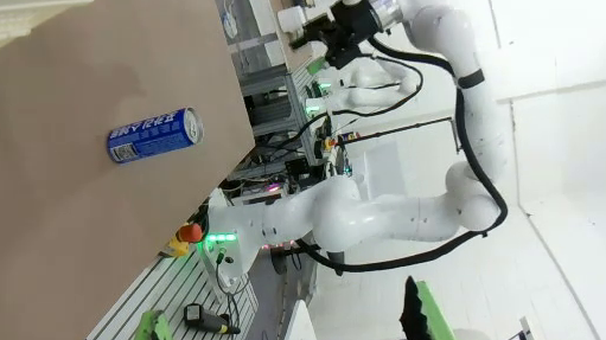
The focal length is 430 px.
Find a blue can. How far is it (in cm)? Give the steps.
Location: (171, 132)
Edge pixels: (149, 118), (159, 153)
Apparent size = √((159 - 149)² + (153 - 118)²) = 36 px
Actual size ≈ 5.0 cm
Depth = focal length · actual size / apparent size = 430 · 5.0 / 36 = 59.7 cm
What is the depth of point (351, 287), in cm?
412.8
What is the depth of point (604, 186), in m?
3.57
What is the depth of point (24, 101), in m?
0.44
